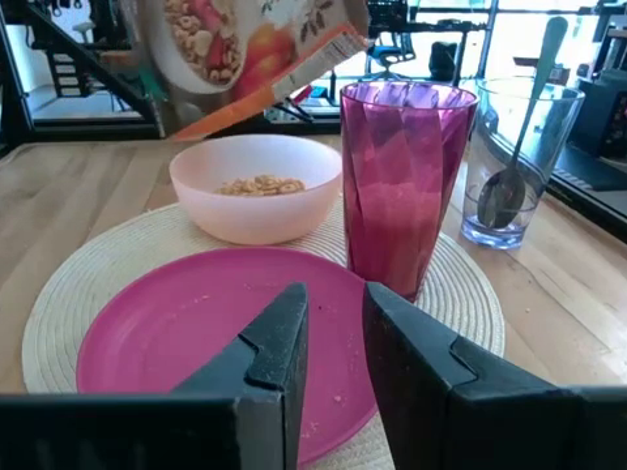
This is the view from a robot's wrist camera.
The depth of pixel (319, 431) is 23.3 centimeters.
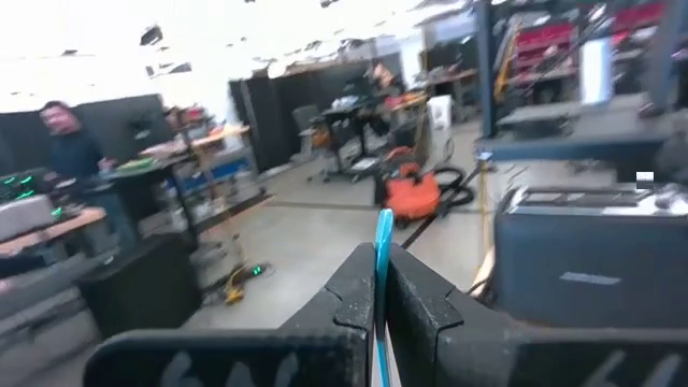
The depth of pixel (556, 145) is 88.9 centimeters.
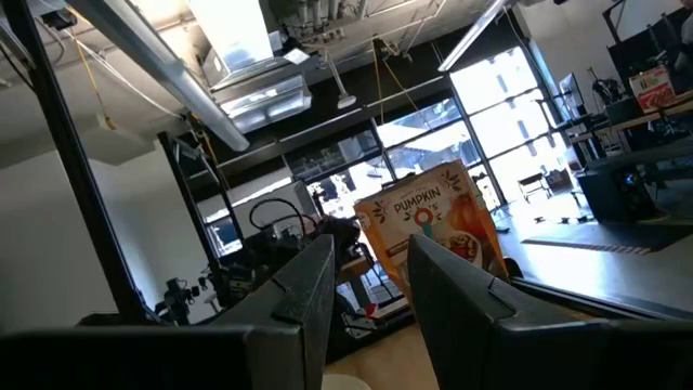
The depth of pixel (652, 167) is 335.7 centimeters.
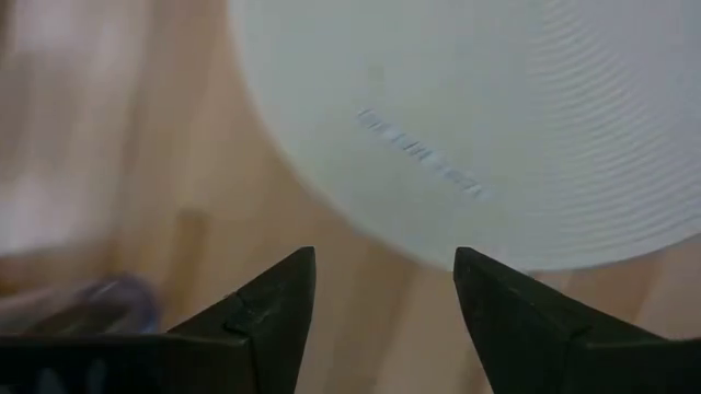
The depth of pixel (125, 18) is 24.9 centimeters.
